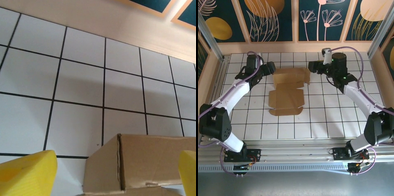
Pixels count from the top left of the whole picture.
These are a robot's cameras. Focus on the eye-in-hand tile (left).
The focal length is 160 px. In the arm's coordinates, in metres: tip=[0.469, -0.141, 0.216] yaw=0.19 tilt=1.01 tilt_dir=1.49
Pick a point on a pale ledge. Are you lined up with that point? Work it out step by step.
Pale ledge: at (148, 32)
Spot straight below the gripper: (67, 175)
Offset right in the image ≈ 0.147 m
Offset up in the image ≈ 0.328 m
Image right, in the arm's axes = (cos(yaw), sin(yaw)) = (cos(0.19), sin(0.19)) = (0.982, 0.189)
Image up, in the arm's axes = (-sin(yaw), cos(yaw)) = (-0.189, 0.982)
Move = offset right * image right + offset up * image up = 0.147 * (0.982, 0.189) + 0.328 * (-0.189, 0.982) = (0.082, 0.350) m
New position = tip + move = (0.469, -0.141) + (0.082, 0.350) = (0.551, 0.209) m
Distance to move = sqrt(0.082^2 + 0.350^2) = 0.359 m
Lined up (within 0.02 m)? 0.359 >= 0.02, so no
